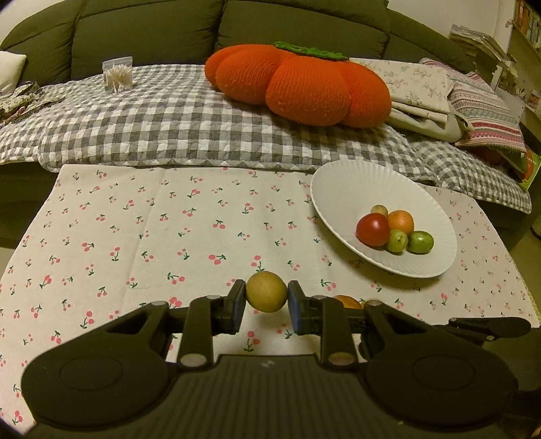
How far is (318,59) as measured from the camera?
0.353 metres

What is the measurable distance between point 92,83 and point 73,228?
1.954 ft

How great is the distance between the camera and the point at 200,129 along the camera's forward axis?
0.345 meters

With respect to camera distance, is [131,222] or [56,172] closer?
[131,222]

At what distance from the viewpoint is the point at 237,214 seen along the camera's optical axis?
29.6 centimetres

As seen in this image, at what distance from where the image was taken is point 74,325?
170 millimetres

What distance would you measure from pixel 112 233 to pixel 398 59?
3.378 ft

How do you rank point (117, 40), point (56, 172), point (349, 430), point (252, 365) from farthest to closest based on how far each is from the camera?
point (117, 40), point (56, 172), point (252, 365), point (349, 430)

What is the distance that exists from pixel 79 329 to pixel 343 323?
225 mm

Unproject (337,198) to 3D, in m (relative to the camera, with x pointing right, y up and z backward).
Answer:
(0.090, 0.038, -0.317)

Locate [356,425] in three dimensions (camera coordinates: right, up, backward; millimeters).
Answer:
(18, -41, -37)

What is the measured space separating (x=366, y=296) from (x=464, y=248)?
0.238 m

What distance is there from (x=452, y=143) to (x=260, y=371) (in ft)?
2.414

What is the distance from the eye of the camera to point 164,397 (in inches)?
1.77

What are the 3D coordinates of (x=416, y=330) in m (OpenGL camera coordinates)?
(0.049, -0.034, -0.068)

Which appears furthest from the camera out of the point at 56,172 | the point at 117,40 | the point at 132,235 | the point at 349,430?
the point at 117,40

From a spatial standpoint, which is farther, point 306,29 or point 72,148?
point 306,29

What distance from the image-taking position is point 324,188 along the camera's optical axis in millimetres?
313

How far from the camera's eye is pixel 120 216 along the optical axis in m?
0.270

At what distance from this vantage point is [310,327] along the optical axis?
0.105 m

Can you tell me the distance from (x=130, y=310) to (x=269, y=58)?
38.7 centimetres

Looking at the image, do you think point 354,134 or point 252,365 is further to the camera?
point 354,134

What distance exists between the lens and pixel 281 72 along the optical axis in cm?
31.9
